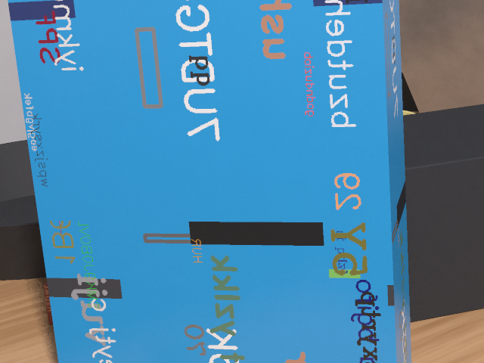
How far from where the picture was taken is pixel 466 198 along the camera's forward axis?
55.7cm

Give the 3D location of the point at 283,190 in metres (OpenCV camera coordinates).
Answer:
(0.017, 0.004, 0.429)

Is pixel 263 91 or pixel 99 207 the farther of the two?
pixel 99 207

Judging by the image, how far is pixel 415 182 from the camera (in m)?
0.546

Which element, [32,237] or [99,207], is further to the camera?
[32,237]

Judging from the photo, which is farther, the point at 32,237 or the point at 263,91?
the point at 32,237

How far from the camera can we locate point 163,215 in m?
0.446

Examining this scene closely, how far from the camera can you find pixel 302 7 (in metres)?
0.405

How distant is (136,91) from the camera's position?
0.432 meters

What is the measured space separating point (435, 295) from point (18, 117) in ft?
2.672

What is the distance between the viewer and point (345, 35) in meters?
0.404

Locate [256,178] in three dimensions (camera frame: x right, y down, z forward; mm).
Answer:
(6, -1, 431)

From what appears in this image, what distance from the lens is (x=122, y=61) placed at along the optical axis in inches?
16.93

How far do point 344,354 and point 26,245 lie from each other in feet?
0.921

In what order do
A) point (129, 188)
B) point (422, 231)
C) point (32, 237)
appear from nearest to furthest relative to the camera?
1. point (129, 188)
2. point (422, 231)
3. point (32, 237)

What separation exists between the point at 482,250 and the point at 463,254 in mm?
11

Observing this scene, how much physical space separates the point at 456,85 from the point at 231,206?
1.707 ft

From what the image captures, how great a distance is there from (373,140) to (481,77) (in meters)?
0.498

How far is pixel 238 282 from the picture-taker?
0.447 meters

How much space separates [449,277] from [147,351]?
187 mm

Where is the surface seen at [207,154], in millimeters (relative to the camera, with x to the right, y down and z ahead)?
(-14, -11, 433)

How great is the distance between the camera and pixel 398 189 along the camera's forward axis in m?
0.448

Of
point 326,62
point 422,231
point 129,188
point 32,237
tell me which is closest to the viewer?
point 326,62
